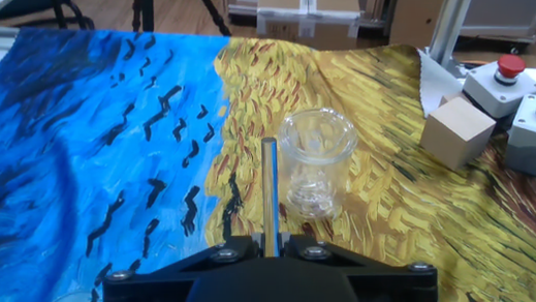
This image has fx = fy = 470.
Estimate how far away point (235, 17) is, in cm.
227.0
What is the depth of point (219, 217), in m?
0.542
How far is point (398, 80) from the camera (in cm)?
73.3
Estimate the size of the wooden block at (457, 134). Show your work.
True size ≈ 8.7 cm
Endpoints: (429, 114), (481, 151)
Size in the image = √((481 − 429)² + (151 − 114)²) = 64 px
